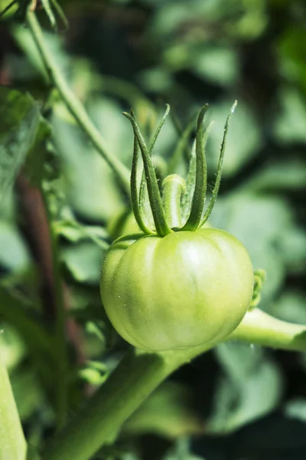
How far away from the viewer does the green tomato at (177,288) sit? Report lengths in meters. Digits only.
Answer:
0.32
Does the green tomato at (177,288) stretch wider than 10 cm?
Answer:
No
